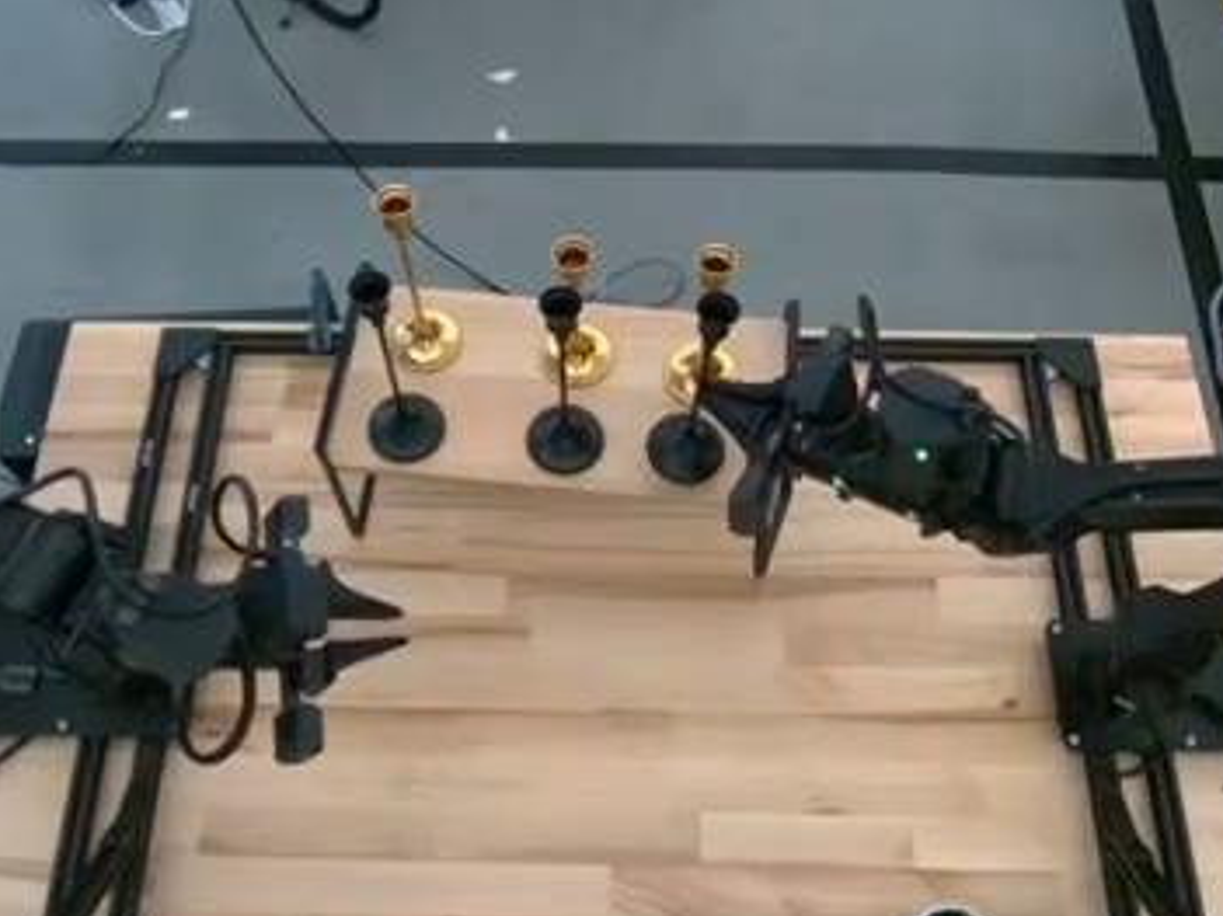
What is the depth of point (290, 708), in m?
0.727
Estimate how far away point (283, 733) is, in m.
0.724
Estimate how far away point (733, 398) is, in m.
0.880
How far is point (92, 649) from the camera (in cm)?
70.1
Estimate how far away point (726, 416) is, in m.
0.874
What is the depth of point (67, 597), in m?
0.683
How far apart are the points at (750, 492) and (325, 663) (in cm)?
32.2
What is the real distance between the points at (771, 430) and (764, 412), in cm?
1.6
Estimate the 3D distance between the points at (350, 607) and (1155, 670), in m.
0.645
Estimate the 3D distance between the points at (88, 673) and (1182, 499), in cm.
82.3
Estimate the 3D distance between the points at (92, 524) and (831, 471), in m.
0.511
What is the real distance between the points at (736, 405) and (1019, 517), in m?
0.225
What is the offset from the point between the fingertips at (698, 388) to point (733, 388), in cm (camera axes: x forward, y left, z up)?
-1.5, -2.6, -0.2
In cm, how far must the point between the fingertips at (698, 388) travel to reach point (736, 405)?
4.1
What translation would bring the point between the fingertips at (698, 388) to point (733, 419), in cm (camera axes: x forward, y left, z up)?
-1.8, -2.6, -2.7
